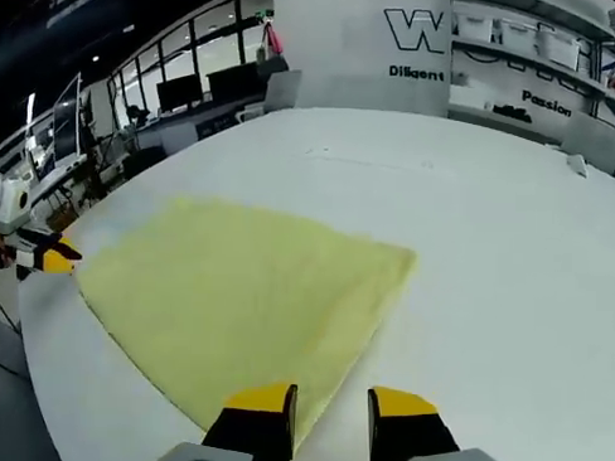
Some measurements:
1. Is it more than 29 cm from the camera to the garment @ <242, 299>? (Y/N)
N
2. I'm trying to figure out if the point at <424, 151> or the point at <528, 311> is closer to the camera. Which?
the point at <528, 311>
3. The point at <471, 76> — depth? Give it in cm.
177.1 cm
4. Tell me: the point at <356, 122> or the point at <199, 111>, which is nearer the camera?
the point at <356, 122>
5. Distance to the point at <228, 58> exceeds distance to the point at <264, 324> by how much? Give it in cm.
306.4 cm
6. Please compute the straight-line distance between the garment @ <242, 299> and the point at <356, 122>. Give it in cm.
67.4 cm
